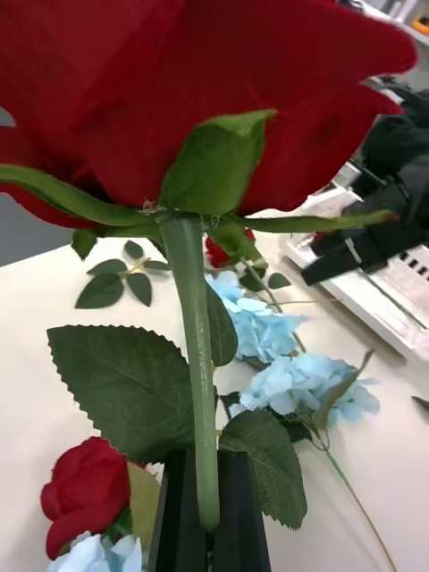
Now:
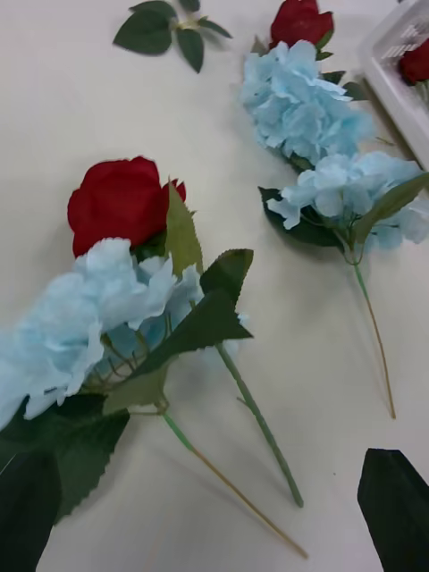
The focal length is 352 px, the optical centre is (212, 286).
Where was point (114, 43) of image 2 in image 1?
[74, 308]
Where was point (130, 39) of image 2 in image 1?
[87, 301]
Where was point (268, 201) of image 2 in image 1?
[231, 408]
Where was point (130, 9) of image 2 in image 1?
[89, 273]
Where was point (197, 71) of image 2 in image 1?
[148, 305]
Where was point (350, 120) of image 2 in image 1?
[278, 323]
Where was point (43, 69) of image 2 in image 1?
[16, 352]
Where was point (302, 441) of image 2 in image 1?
out of view
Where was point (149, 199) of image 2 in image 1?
[115, 476]
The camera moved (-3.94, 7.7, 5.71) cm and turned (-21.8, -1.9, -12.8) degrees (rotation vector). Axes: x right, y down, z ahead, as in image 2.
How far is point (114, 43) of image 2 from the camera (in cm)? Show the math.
In image 1: (74, 308)
Lens distortion: too large to triangulate
Estimated depth ≈ 35.7 cm
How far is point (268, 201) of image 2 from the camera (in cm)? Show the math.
In image 1: (231, 408)
Lens distortion: small
Without the rotation = (231, 408) rotated by (21.8, 1.9, 12.8) degrees = (230, 273)
Disparity in y = 273 - 201 = 72 px
Pixels from centre = 273 - 286 = -13 px
Depth = (focal length * move down - pixels from centre * move ahead) / disparity = (352 * 7.7 - (-13) * 5.71) / 72 = (2710.4 - (-74.23)) / 72 = 2784.63 / 72 = 38.7 cm
